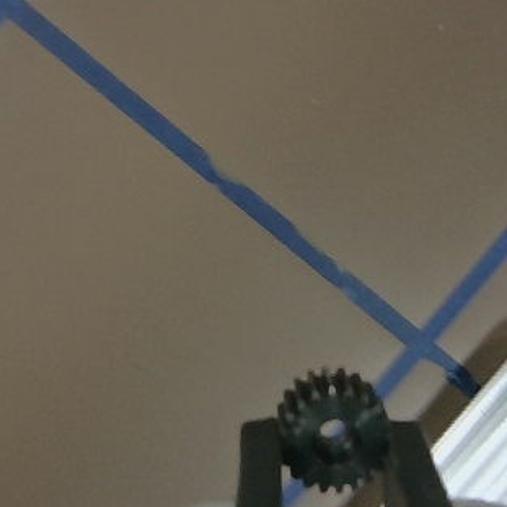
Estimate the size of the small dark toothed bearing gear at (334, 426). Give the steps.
Physical size ≈ 2.4 cm
Endpoints: (334, 372), (334, 488)
Size in pixels = 488 - 372 = 116 px
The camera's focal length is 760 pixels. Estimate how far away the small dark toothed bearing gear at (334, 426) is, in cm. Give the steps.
Depth = focal length × physical size / size in pixels = 760 × 2.4 / 116 = 15.7 cm
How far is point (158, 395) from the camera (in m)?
0.354
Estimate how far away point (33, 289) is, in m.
0.340
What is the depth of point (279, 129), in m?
0.337
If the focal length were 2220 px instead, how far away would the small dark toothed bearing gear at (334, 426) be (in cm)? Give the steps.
Depth = focal length × physical size / size in pixels = 2220 × 2.4 / 116 = 45.9 cm
